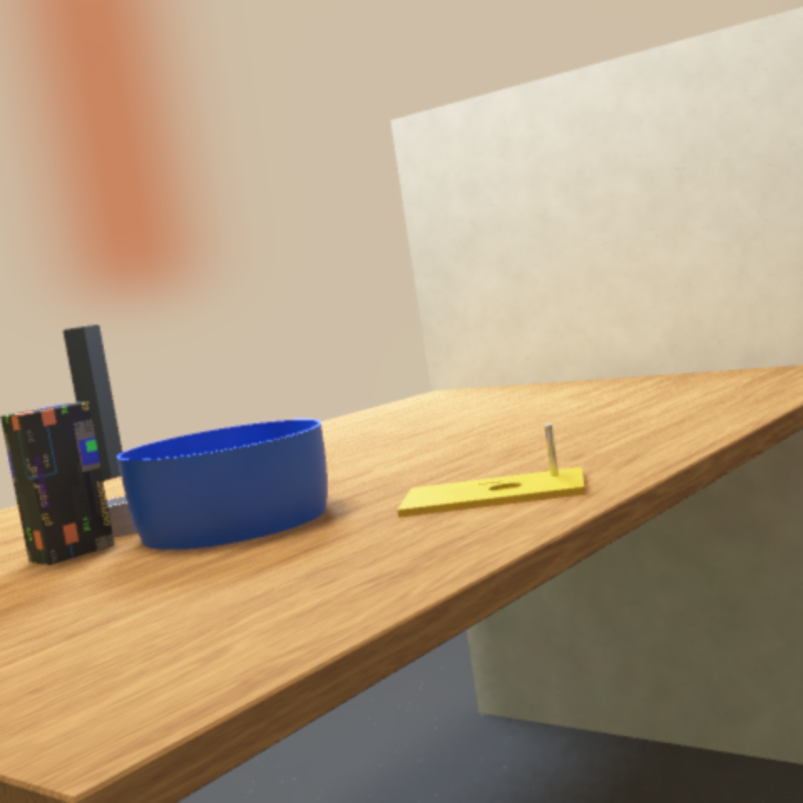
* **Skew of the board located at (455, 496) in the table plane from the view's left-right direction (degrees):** 8
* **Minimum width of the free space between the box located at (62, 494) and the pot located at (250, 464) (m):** 0.018
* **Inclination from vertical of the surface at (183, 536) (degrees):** 12
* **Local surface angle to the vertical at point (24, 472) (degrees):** 1
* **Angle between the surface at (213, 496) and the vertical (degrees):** 4
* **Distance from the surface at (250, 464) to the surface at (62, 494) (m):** 0.194
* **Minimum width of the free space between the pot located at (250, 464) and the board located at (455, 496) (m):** 0.083
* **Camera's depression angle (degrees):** 6
